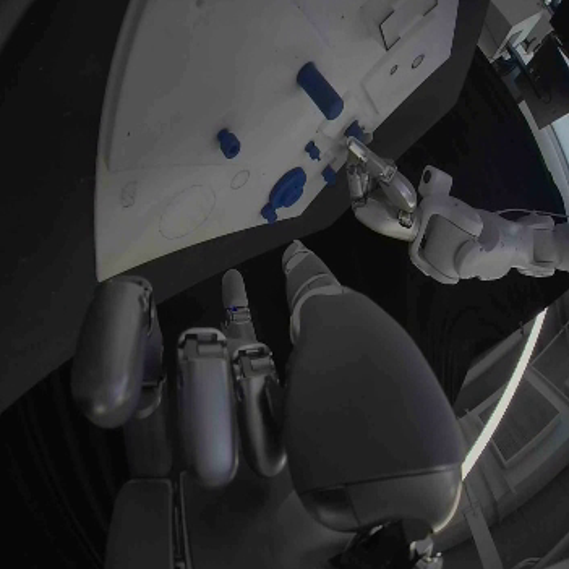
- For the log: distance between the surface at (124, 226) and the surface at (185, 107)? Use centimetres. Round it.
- 10 cm
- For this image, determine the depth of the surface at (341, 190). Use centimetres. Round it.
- 55 cm
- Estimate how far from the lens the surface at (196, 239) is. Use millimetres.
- 257 mm
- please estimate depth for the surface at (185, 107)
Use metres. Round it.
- 0.11 m
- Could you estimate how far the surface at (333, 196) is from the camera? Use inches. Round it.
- 22 in
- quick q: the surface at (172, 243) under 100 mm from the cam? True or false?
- False
